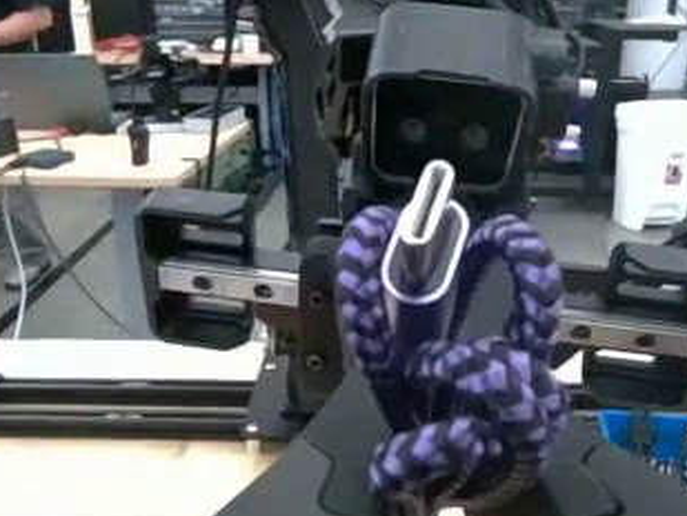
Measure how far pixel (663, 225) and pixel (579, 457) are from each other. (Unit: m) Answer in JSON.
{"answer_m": 3.85}

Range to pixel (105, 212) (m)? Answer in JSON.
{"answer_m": 3.63}

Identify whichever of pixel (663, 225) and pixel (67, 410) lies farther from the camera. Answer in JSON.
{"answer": "pixel (663, 225)"}

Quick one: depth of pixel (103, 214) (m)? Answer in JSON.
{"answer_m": 3.61}

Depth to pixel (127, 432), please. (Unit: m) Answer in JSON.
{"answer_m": 0.67}

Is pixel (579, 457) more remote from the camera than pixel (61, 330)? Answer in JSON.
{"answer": false}

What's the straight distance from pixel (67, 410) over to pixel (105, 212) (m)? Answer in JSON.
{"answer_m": 3.10}

